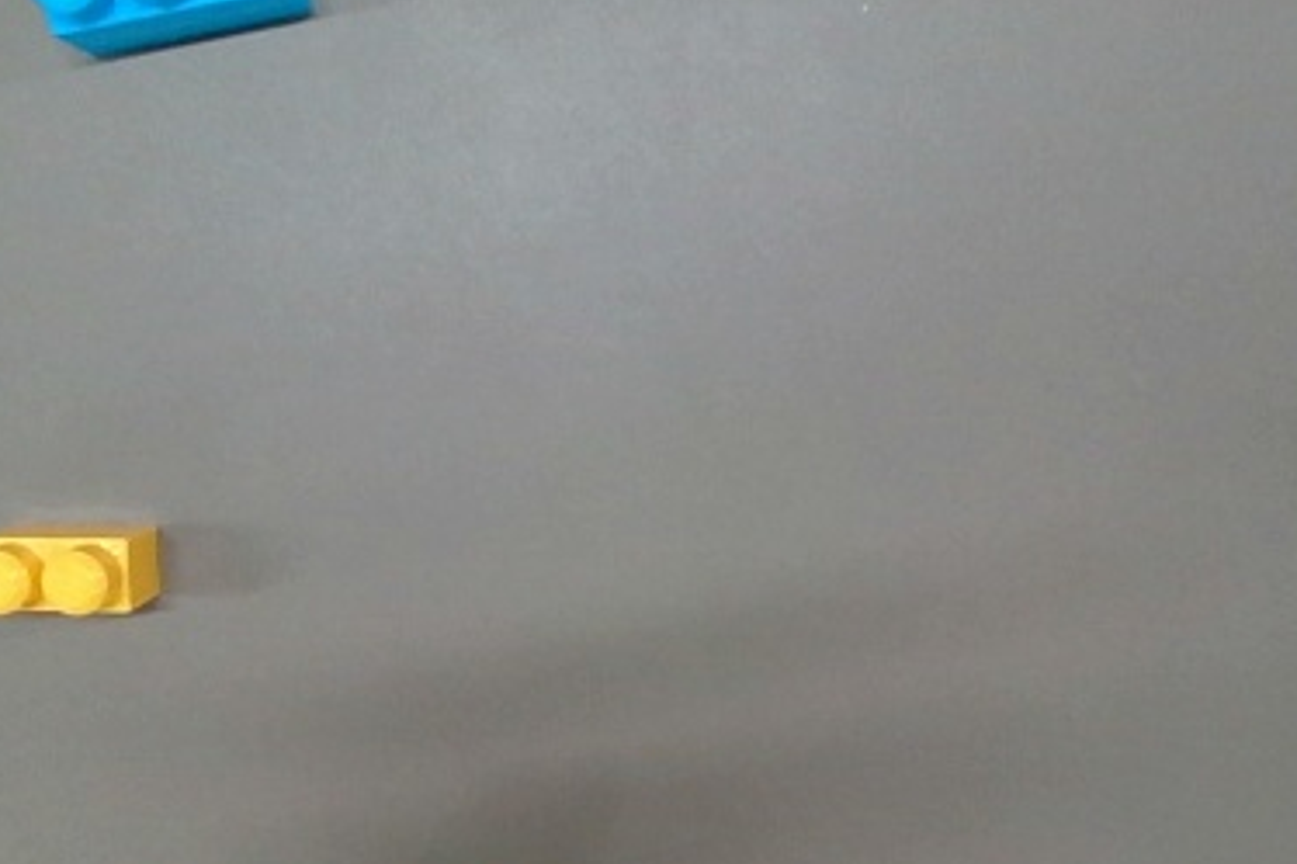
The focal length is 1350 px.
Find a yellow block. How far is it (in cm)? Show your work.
Position in the image: (29, 570)
Edges: (60, 525), (60, 612)
Apparent span = 612 - 525 = 87 px
Actual span ≈ 3.6 cm
Distance = focal length * actual span / apparent span = 1350 * 3.6 / 87 = 55.9 cm
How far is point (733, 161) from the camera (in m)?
0.563
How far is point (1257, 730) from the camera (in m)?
0.611
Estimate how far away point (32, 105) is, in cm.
54.9
